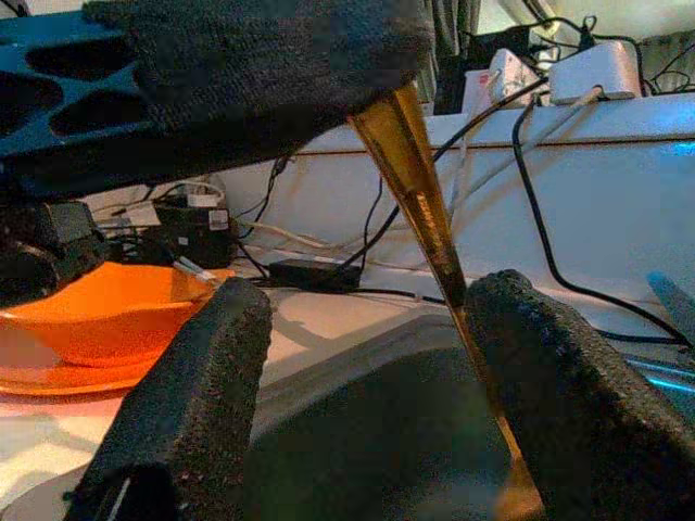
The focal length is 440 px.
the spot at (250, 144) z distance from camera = 3.1 inches
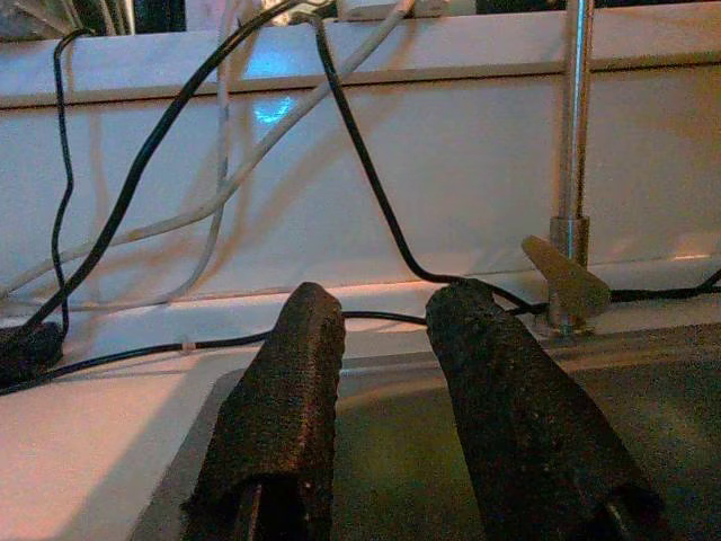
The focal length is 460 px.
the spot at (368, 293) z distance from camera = 14.3 inches
